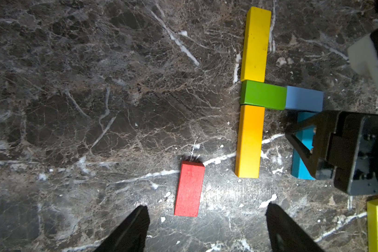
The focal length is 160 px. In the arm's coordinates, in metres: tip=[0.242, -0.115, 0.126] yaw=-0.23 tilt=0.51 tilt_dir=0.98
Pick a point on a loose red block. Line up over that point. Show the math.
Loose red block: at (190, 189)
Where the gripper would land: (189, 167)
Offset right in the picture ≈ 0.000 m
Offset up in the picture ≈ -0.026 m
Picture right, in the arm's axes = (cos(yaw), sin(yaw)) = (cos(-0.23), sin(-0.23)) = (0.974, -0.228)
Picture up, in the arm's axes = (-sin(yaw), cos(yaw)) = (0.228, 0.974)
Move = offset right × picture right + offset up × picture up = 0.000 × (0.974, -0.228) + (-0.026) × (0.228, 0.974) = (-0.006, -0.025) m
Target = tip + move = (0.242, -0.115) + (-0.006, -0.025) = (0.236, -0.140) m
Distance to move = √((-0.006)² + (-0.025)²) = 0.026 m
Lined up before the move (within 0.02 m)? 0.026 ≥ 0.02, so no
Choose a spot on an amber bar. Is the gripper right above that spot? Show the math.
Amber bar: at (248, 141)
Where the gripper would land: (189, 167)
Offset right in the picture ≈ 0.078 m
Offset up in the picture ≈ 0.027 m
Picture right, in the arm's axes = (cos(yaw), sin(yaw)) = (cos(-0.23), sin(-0.23)) = (0.974, -0.228)
Picture up, in the arm's axes = (-sin(yaw), cos(yaw)) = (0.228, 0.974)
Move = offset right × picture right + offset up × picture up = 0.078 × (0.974, -0.228) + 0.027 × (0.228, 0.974) = (0.082, 0.009) m
Target = tip + move = (0.242, -0.115) + (0.082, 0.009) = (0.324, -0.106) m
Distance to move = √(0.082² + 0.009²) = 0.082 m
Lined up (within 0.02 m)? 0.082 ≥ 0.02, so no
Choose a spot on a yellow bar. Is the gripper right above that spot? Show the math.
Yellow bar: at (255, 43)
Where the gripper would land: (189, 167)
Offset right in the picture ≈ 0.087 m
Offset up in the picture ≈ 0.149 m
Picture right, in the arm's axes = (cos(yaw), sin(yaw)) = (cos(-0.23), sin(-0.23)) = (0.974, -0.228)
Picture up, in the arm's axes = (-sin(yaw), cos(yaw)) = (0.228, 0.974)
Move = offset right × picture right + offset up × picture up = 0.087 × (0.974, -0.228) + 0.149 × (0.228, 0.974) = (0.119, 0.125) m
Target = tip + move = (0.242, -0.115) + (0.119, 0.125) = (0.361, 0.010) m
Distance to move = √(0.119² + 0.125²) = 0.173 m
Lined up (within 0.02 m)? 0.173 ≥ 0.02, so no
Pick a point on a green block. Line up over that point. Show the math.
Green block: at (263, 95)
Where the gripper would land: (189, 167)
Offset right in the picture ≈ 0.097 m
Offset up in the picture ≈ 0.084 m
Picture right, in the arm's axes = (cos(yaw), sin(yaw)) = (cos(-0.23), sin(-0.23)) = (0.974, -0.228)
Picture up, in the arm's axes = (-sin(yaw), cos(yaw)) = (0.228, 0.974)
Move = offset right × picture right + offset up × picture up = 0.097 × (0.974, -0.228) + 0.084 × (0.228, 0.974) = (0.114, 0.060) m
Target = tip + move = (0.242, -0.115) + (0.114, 0.060) = (0.356, -0.055) m
Distance to move = √(0.114² + 0.060²) = 0.129 m
Lined up before the move (within 0.02 m)? 0.129 ≥ 0.02, so no
